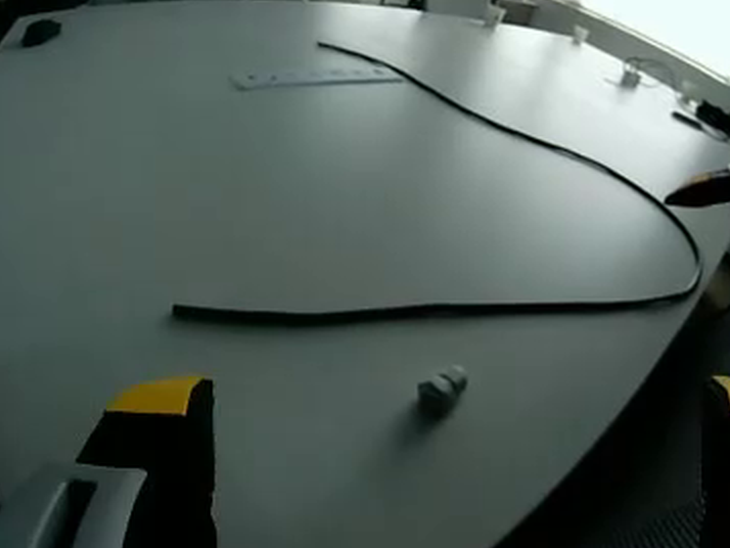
Question: farther from camera: the surface at column 373, row 508 or the small white gland seen at column 444, row 391?
Answer: The small white gland seen at column 444, row 391

Question: In three-dimensional space, how far apart are the surface at column 620, row 311 and the small white gland seen at column 444, row 391?
Answer: About 21.3 centimetres

Question: At what distance from the camera does the surface at column 221, row 135 appear?
Answer: About 45.1 centimetres

Question: Find the depth of the surface at column 254, row 459.
Answer: About 22.2 centimetres

Question: From the camera, how far is the surface at column 422, row 516?
Answer: About 21.2 centimetres

Question: Work out how far the surface at column 626, row 178 is from the camera's viewpoint.
Answer: About 56.1 centimetres

